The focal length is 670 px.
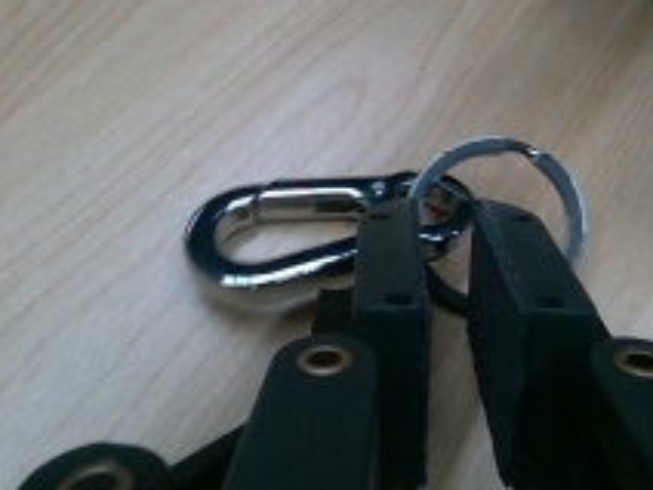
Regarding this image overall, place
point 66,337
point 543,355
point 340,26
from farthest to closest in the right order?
point 340,26 > point 66,337 > point 543,355

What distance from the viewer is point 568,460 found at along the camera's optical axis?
0.06m

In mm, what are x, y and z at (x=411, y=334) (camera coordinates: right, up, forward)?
(8, -8, 62)

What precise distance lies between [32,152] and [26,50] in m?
0.03

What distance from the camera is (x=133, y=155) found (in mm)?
125

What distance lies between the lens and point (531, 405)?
2.47 inches

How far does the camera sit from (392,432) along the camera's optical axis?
0.211 ft

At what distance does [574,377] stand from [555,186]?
0.06 meters

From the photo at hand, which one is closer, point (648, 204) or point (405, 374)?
point (405, 374)

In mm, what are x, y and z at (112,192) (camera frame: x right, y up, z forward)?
(-38, 9, 121)

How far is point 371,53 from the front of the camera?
13.6 cm

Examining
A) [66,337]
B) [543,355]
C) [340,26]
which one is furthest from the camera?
[340,26]

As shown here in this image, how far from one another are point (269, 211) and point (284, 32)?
4.5 centimetres

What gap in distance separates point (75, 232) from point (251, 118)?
0.123ft

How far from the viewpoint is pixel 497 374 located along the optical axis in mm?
70

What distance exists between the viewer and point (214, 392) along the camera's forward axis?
106 millimetres

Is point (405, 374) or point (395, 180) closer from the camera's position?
point (405, 374)

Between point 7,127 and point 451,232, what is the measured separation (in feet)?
0.28

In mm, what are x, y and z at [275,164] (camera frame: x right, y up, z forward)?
(-9, 15, 124)

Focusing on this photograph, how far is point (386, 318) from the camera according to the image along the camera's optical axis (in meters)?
0.06

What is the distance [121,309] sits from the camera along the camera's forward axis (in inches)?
4.40

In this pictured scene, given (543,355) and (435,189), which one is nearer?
(543,355)

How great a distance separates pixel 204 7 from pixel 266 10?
0.042ft
